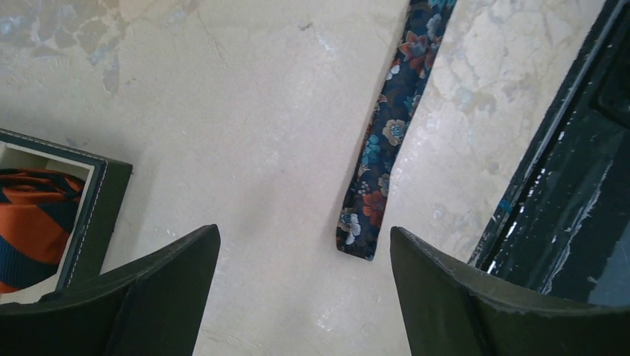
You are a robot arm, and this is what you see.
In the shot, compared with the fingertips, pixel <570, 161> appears higher.
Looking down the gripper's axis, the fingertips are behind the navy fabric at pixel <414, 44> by 209 mm.
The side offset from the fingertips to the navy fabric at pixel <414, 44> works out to 95 mm right.
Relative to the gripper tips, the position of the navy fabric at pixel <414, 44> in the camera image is higher.
